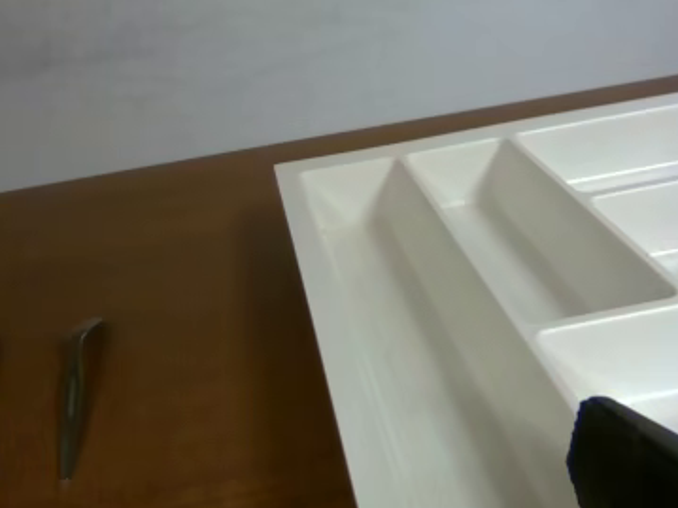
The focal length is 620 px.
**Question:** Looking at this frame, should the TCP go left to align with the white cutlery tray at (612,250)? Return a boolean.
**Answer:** false

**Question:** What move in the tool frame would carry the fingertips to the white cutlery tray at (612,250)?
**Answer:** right 0.176 m / down 0.088 m / forward 0.217 m

